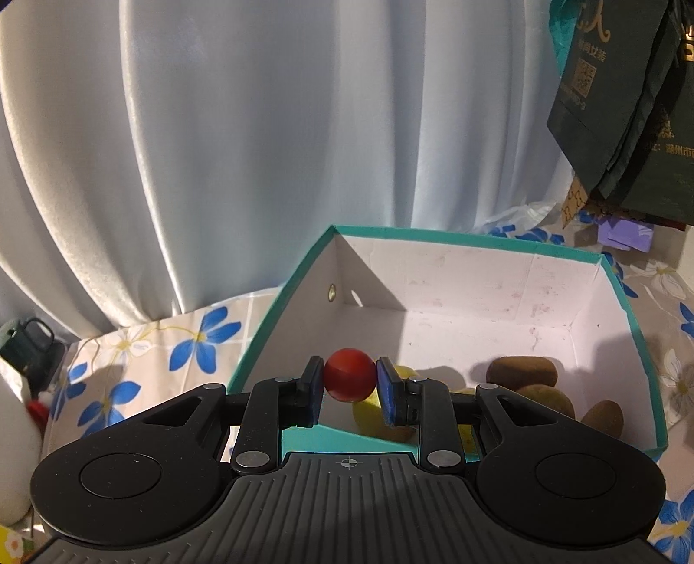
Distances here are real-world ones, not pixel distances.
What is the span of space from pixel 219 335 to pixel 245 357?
0.191 m

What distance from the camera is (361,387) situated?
5.03 inches

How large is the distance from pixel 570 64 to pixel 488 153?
19.0 cm

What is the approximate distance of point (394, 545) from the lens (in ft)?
0.131

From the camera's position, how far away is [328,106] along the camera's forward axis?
33.0 centimetres

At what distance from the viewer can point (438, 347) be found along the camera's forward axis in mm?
326

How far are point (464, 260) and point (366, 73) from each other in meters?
0.235

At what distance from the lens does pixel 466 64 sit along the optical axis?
0.317m

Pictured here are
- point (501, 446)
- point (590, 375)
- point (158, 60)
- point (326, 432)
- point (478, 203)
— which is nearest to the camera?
point (501, 446)

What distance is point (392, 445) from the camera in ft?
0.492

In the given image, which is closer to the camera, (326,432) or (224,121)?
(326,432)

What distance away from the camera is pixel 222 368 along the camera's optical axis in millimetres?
328

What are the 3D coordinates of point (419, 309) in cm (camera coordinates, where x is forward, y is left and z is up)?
(36.3, -8.2, -2.6)

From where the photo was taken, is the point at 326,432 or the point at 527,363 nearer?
the point at 326,432

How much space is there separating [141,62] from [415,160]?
0.354 metres

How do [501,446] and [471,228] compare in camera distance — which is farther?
[471,228]

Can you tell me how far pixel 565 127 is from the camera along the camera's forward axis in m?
0.313

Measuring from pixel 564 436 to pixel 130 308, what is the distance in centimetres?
46.0

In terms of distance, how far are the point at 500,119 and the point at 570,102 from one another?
0.363ft

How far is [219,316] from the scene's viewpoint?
394 millimetres

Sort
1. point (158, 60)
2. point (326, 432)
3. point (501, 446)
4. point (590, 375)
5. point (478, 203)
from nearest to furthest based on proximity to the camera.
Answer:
point (501, 446) → point (326, 432) → point (158, 60) → point (590, 375) → point (478, 203)

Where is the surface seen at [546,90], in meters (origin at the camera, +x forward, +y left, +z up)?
(0.356, -0.302, 0.297)

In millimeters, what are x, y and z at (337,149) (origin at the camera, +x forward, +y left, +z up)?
(369, 12, 165)
